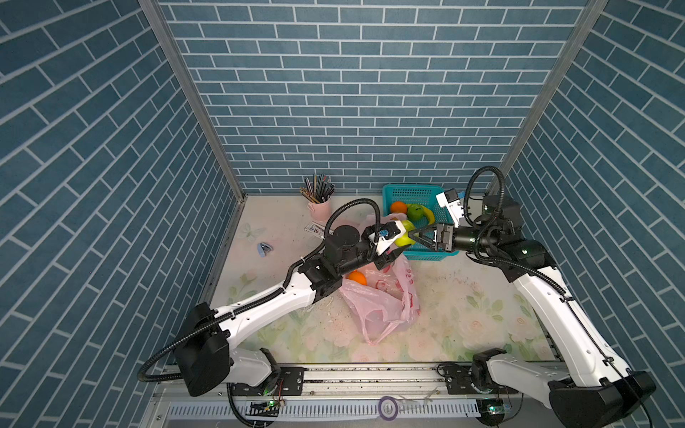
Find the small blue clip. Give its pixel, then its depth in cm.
(263, 248), 102.2 cm
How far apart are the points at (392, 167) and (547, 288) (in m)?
0.791
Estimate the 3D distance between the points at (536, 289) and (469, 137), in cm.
74.6
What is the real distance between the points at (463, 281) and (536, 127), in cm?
63.0
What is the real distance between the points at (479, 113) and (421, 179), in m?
0.352
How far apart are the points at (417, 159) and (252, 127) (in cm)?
67.4
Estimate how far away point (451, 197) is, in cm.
61.4
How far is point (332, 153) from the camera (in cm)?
109.9
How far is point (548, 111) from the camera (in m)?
0.916
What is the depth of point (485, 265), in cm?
57.0
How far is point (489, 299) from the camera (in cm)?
91.8
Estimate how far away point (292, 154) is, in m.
1.100
